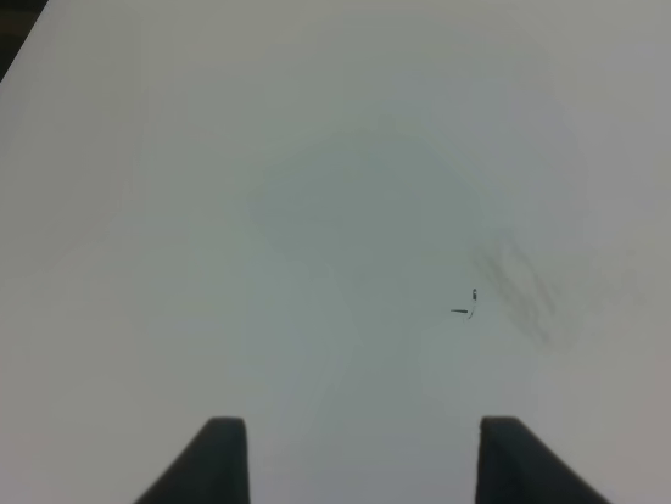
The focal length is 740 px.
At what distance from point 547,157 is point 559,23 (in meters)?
0.126

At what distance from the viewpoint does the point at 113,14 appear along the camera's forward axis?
1.731ft

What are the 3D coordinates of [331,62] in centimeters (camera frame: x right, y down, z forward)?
(-0.2, -12.8, 50.4)

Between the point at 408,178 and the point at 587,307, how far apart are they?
0.423 feet

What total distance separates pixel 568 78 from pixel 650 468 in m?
0.261

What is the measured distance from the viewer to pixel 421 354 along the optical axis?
0.389 m

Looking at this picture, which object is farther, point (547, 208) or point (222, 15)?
point (222, 15)

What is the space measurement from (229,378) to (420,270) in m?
0.121

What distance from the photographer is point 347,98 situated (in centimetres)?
48.7

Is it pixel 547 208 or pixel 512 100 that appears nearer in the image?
pixel 547 208

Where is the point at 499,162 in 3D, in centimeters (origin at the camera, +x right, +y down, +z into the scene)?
(10.2, -5.5, 45.7)

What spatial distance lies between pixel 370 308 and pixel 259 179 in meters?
0.110

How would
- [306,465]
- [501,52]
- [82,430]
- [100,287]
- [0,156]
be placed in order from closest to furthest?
[306,465]
[82,430]
[100,287]
[0,156]
[501,52]

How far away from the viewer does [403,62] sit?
1.655 ft

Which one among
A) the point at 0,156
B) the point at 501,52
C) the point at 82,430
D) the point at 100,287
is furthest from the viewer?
the point at 501,52

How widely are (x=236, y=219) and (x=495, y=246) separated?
151 mm

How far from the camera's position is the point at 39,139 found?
46.5 cm

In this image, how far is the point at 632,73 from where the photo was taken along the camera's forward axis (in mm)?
500

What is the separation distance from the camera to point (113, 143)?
0.465 meters

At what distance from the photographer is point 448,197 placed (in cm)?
44.3

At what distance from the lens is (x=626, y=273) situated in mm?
416

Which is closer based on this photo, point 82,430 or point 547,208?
point 82,430

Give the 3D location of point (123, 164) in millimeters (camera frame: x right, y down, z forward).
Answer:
(-129, -53, 455)
